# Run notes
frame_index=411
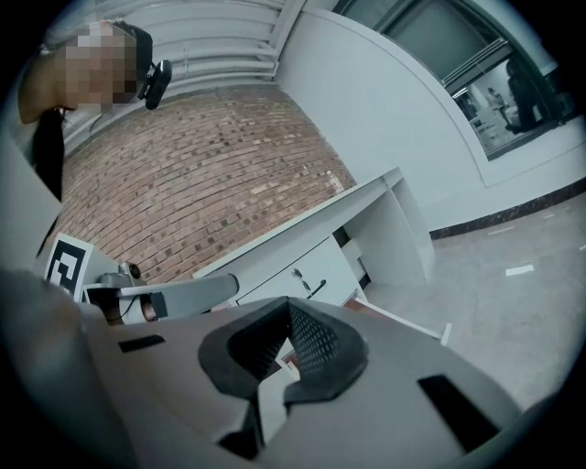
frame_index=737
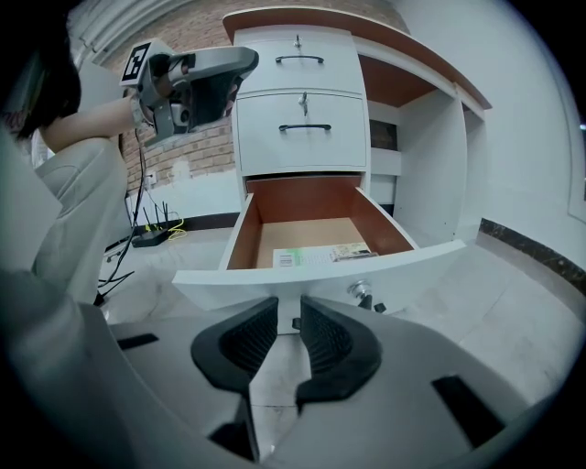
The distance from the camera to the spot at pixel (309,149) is 0.29 meters.
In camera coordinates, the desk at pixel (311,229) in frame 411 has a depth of 0.38 meters.
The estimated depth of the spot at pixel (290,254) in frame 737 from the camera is 0.29 meters.
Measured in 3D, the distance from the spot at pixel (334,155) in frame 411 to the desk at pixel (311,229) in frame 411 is 1.32 meters.
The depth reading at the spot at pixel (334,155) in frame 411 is 1.35 meters.
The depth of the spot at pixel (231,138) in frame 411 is 0.94 meters.
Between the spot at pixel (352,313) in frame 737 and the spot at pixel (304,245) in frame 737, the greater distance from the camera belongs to the spot at pixel (304,245) in frame 737.
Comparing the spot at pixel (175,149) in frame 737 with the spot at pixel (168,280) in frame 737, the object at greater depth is the spot at pixel (175,149) in frame 737.
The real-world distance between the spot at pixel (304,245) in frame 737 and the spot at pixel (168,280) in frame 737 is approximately 0.50 meters.
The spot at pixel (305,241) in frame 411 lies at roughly 0.37 meters from the camera.
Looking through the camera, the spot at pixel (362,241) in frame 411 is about 0.94 meters away.
